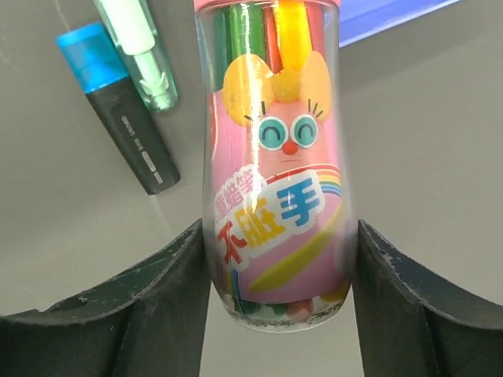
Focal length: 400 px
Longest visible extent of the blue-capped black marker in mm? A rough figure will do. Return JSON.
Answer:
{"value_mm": 103}
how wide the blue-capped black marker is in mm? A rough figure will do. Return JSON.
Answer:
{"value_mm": 26}
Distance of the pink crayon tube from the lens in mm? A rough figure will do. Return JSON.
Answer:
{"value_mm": 107}
